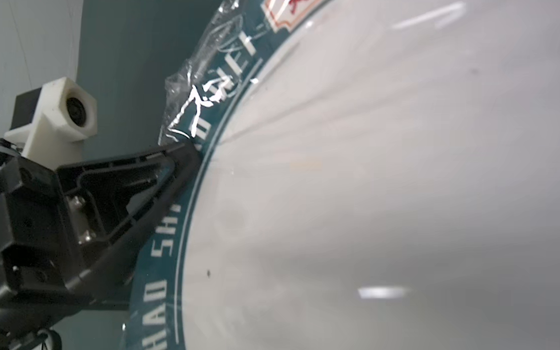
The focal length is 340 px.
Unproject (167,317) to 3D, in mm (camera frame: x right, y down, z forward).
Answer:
(-55, 65, 151)

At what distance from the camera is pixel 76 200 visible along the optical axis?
15.0 cm

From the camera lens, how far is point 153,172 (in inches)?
6.54

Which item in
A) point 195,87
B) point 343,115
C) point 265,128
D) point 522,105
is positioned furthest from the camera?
point 195,87

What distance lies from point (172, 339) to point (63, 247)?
68mm

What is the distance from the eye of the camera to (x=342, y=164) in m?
0.121

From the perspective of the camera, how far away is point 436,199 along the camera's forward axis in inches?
3.84

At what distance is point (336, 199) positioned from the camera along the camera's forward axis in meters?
0.118

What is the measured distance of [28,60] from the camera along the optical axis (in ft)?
1.742

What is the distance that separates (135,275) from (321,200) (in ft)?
0.351

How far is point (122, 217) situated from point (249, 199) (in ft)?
0.230

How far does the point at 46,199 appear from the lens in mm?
144

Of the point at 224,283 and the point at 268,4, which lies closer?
the point at 224,283

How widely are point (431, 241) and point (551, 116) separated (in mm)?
34

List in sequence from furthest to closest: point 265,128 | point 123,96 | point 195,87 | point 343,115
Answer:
point 123,96
point 195,87
point 265,128
point 343,115

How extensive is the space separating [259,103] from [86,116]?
113 millimetres

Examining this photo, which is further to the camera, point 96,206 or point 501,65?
point 96,206

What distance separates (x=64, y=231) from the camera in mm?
145

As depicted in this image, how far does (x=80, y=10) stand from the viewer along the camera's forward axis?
1.907 feet

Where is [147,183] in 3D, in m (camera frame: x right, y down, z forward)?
(-0.069, 0.004, 0.166)

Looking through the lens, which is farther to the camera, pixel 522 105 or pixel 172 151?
pixel 172 151

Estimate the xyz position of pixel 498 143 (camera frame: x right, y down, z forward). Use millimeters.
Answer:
(49, -6, 92)

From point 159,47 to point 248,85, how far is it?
0.469 ft
